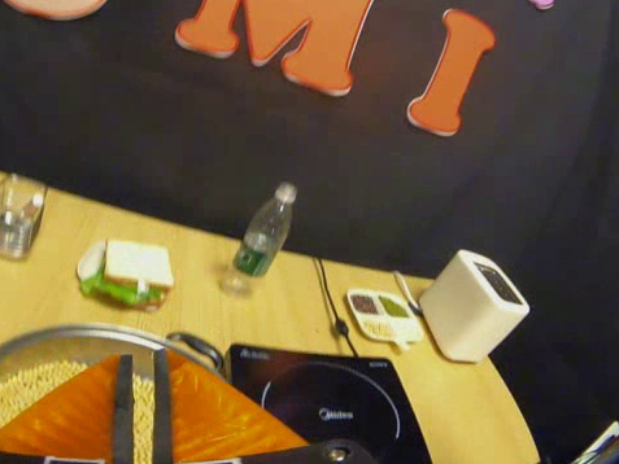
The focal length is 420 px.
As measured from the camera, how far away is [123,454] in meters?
0.088

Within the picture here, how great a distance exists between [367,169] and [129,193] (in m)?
0.479

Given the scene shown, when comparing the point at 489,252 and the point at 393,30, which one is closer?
the point at 393,30

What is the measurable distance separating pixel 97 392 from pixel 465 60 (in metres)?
0.841

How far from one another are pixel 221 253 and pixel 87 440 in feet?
2.024

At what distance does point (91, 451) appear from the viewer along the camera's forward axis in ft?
0.280

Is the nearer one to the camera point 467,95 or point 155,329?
point 155,329

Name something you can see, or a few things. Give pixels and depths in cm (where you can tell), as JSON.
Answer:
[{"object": "plastic bottle", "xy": [266, 233], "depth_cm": 56.1}, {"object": "sandwich", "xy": [131, 272], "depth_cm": 48.6}, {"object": "glass jar", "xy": [14, 215]}, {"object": "white box", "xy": [474, 306], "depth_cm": 67.8}, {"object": "black induction cooktop", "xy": [336, 411], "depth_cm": 46.2}, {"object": "small white tray", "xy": [383, 315], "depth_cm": 72.3}]

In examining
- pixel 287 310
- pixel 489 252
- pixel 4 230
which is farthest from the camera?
pixel 489 252

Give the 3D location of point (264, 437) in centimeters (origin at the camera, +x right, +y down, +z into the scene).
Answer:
(-0.6, 6.7, 10.6)

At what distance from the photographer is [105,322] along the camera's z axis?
447mm

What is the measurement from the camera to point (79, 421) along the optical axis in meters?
0.096

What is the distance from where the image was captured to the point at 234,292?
0.607 m

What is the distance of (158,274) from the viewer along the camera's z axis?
517 mm

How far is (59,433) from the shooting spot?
0.088 m

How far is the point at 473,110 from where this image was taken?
2.562ft

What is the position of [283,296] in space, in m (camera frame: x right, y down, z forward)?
(-0.037, 0.118, 0.678)

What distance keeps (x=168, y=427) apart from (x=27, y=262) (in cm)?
46.9
